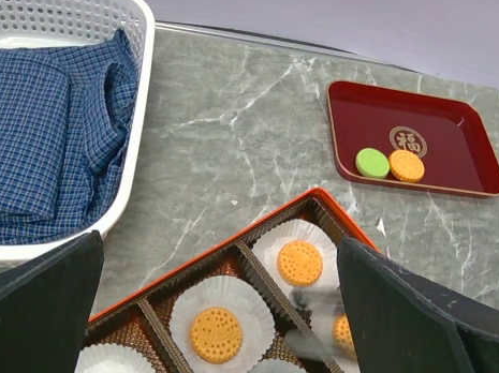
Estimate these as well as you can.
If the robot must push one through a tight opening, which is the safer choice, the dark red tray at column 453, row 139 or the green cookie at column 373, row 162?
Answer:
The green cookie
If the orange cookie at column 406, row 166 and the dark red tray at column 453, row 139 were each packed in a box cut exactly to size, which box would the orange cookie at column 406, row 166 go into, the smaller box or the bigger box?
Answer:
The smaller box
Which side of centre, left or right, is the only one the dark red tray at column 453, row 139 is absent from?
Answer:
Left
